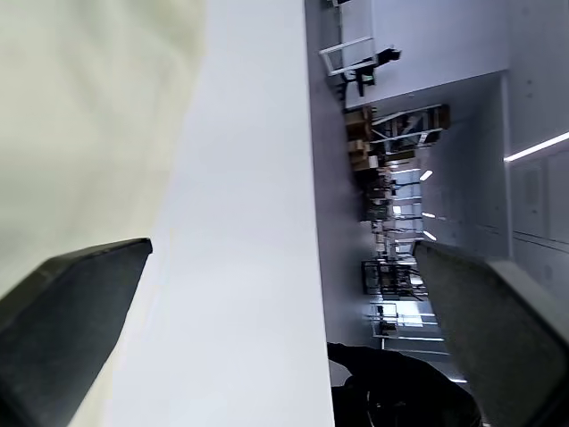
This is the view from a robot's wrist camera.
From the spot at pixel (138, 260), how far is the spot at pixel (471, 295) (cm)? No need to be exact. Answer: 10 centimetres
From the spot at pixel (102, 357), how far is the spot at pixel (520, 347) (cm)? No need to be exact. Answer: 10 centimetres
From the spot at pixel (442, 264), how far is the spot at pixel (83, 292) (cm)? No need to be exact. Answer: 9 centimetres
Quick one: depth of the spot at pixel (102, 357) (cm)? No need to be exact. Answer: 7 centimetres
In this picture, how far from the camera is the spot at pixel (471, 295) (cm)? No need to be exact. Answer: 7 centimetres
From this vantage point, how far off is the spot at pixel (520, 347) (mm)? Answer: 51 millimetres
